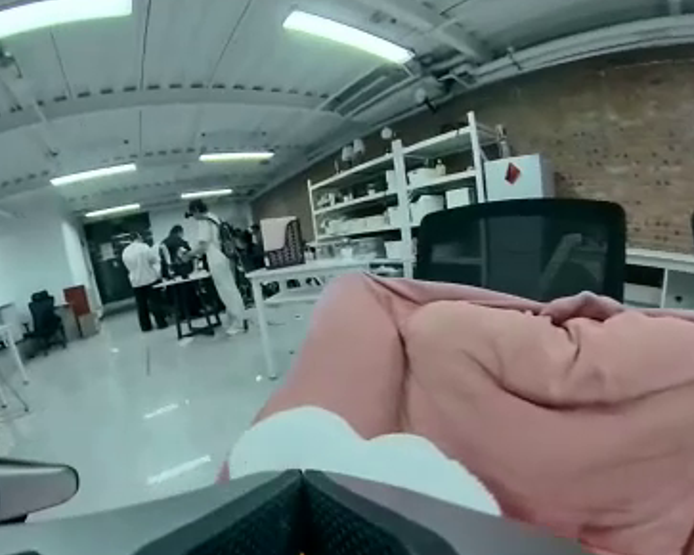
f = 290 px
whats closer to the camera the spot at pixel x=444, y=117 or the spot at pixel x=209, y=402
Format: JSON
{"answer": "spot at pixel x=209, y=402"}
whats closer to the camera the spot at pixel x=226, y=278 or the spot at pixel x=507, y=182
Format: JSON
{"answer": "spot at pixel x=507, y=182"}
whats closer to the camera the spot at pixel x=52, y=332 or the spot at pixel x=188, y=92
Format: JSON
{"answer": "spot at pixel x=188, y=92"}
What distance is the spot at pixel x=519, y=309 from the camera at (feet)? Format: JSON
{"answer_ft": 1.0}
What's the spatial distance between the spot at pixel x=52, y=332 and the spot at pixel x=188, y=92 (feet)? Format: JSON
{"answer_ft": 14.2}
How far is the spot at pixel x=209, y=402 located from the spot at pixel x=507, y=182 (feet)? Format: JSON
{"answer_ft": 9.8}
